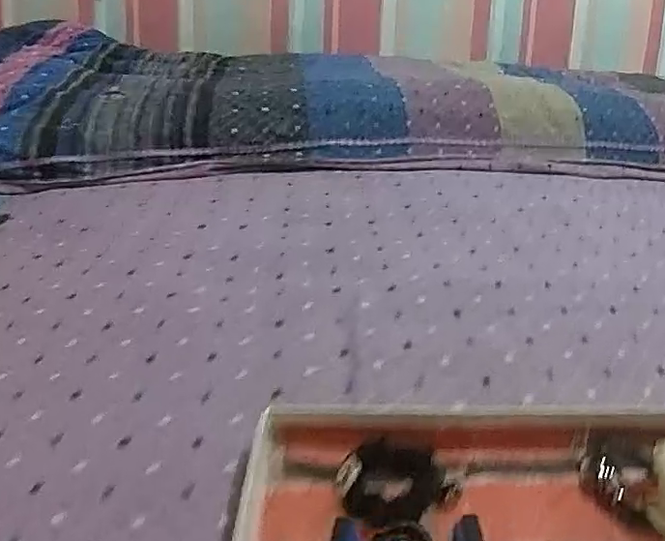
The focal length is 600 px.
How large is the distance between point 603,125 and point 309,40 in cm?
84.2

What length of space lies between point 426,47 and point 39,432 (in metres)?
1.444

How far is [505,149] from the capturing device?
99.2 centimetres

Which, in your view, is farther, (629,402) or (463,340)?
(463,340)

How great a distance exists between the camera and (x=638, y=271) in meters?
0.637

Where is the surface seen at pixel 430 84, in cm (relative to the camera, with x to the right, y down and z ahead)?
(16.8, -34.0, 103.7)

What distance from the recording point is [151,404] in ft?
1.414

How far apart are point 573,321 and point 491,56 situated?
1.240 metres

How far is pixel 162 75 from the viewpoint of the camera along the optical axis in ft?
3.901

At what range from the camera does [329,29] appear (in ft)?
5.005

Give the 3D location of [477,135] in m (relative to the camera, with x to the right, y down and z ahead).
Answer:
(0.241, -0.237, 0.992)

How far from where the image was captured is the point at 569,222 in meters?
0.786

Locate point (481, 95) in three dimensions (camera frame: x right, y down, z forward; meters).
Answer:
(0.258, -0.322, 1.022)

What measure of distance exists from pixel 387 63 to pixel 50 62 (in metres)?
0.754

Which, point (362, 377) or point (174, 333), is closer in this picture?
point (362, 377)

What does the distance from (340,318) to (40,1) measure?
1.495 m

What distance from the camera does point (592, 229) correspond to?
2.527 feet

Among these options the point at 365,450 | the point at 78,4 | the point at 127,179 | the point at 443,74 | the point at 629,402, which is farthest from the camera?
the point at 78,4

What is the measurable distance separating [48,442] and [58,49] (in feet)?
3.917

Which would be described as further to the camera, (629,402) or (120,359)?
(120,359)

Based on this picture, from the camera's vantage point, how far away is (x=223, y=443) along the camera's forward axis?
390 millimetres

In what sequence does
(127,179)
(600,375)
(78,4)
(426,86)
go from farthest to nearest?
(78,4), (426,86), (127,179), (600,375)

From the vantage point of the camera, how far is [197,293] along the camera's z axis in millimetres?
589
